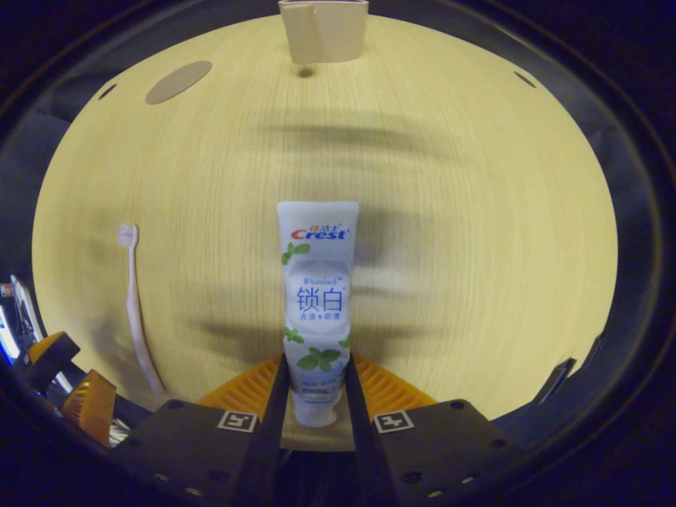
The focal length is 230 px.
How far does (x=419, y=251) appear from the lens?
0.432 feet

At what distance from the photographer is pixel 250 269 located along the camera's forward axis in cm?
12.8

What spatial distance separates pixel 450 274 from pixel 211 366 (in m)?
0.177

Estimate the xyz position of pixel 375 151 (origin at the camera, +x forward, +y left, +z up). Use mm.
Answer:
(131, -25, 74)

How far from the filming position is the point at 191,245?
126 mm

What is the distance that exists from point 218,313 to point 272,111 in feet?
0.534

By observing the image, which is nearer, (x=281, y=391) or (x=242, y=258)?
(x=281, y=391)

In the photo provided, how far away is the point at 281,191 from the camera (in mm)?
129

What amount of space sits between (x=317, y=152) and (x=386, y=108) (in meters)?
0.068

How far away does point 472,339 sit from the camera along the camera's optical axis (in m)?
0.133

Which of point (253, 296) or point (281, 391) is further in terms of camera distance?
point (253, 296)

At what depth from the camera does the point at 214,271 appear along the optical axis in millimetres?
126

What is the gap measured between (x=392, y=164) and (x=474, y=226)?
7.1 centimetres

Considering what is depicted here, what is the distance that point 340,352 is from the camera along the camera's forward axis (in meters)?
0.113

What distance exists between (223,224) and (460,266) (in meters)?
0.152

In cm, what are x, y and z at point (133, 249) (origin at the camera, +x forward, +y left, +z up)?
(12.3, 15.6, 0.5)

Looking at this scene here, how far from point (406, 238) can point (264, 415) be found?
0.414ft

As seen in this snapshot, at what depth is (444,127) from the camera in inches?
5.22

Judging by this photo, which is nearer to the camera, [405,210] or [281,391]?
[281,391]

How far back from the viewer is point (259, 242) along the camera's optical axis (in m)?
0.128

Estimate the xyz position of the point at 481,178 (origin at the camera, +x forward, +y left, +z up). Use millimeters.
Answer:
(133, -104, 61)
